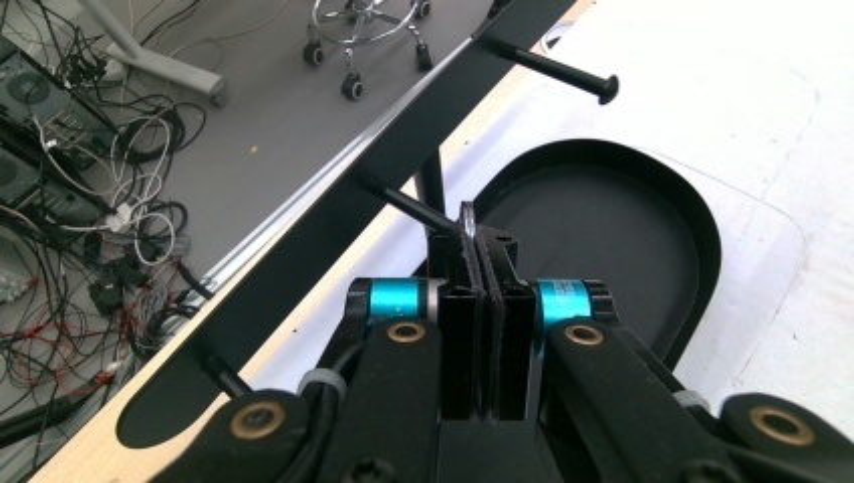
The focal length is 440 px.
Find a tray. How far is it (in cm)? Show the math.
Position in the image: (705, 232)
Edge pixels: (508, 167), (711, 294)
Size in the image = √((711 - 508)² + (294 - 167)²) = 239 px
Physical size ≈ 15.3 cm
Distance from the camera = focal length · physical size / size in the image = 440 · 15.3 / 239 = 28.2 cm
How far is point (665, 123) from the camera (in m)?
0.34
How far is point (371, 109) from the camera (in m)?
1.27
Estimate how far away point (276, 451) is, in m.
0.05
